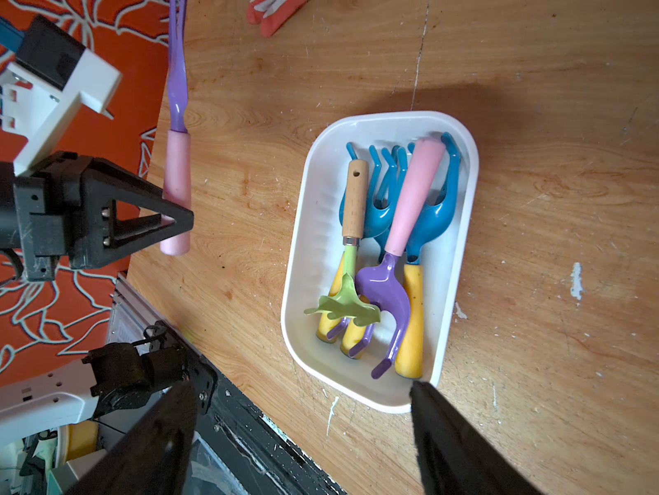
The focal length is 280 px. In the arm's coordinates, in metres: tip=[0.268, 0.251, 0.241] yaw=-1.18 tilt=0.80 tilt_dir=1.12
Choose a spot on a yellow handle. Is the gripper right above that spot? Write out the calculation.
Yellow handle: pixel (411, 351)
Spot straight below the gripper: (434, 316)
Gap right in the picture: about -0.016 m
Gap up in the picture: about -0.029 m
Picture right, in the arm's axes = (cos(yaw), sin(yaw)) = (cos(-1.18), sin(-1.18)) = (0.381, -0.925)
Picture up, in the arm's axes = (-sin(yaw), cos(yaw)) = (0.925, 0.381)
Move = gap right * picture right + gap up * picture up = -0.016 * (0.381, -0.925) + (-0.029) * (0.925, 0.381) = (-0.033, 0.004) m
Target = tip + move = (0.268, 0.251) + (-0.033, 0.004) = (0.235, 0.255) m
Length of the move = sqrt((-0.033)^2 + 0.004^2) = 0.033 m
Lined up (within 0.02 m)? 0.033 >= 0.02, so no
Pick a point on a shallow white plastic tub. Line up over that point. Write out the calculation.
Shallow white plastic tub: pixel (380, 129)
Spot straight below the gripper: (434, 316)
Gap right in the picture: about -0.034 m
Gap up in the picture: about 0.171 m
Picture right, in the arm's axes = (cos(yaw), sin(yaw)) = (cos(-1.18), sin(-1.18)) = (0.381, -0.925)
Picture up, in the arm's axes = (-sin(yaw), cos(yaw)) = (0.925, 0.381)
Move = gap right * picture right + gap up * picture up = -0.034 * (0.381, -0.925) + 0.171 * (0.925, 0.381) = (0.145, 0.097) m
Target = tip + move = (0.268, 0.251) + (0.145, 0.097) = (0.413, 0.348) m
Length of the move = sqrt(0.145^2 + 0.097^2) = 0.174 m
Lined up already (within 0.02 m)? 0.174 >= 0.02, so no
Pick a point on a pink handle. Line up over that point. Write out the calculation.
Pink handle: pixel (427, 155)
Spot straight below the gripper: (434, 316)
Gap right in the picture: about 0.008 m (measured in the arm's xy plane; from this camera angle, the point appears left of the landing spot)
Gap up in the picture: about 0.137 m
Picture right, in the arm's axes = (cos(yaw), sin(yaw)) = (cos(-1.18), sin(-1.18)) = (0.381, -0.925)
Picture up, in the arm's axes = (-sin(yaw), cos(yaw)) = (0.925, 0.381)
Move = gap right * picture right + gap up * picture up = 0.008 * (0.381, -0.925) + 0.137 * (0.925, 0.381) = (0.130, 0.045) m
Target = tip + move = (0.268, 0.251) + (0.130, 0.045) = (0.398, 0.296) m
Length of the move = sqrt(0.130^2 + 0.045^2) = 0.138 m
Lined up already (within 0.02 m)? 0.138 >= 0.02, so no
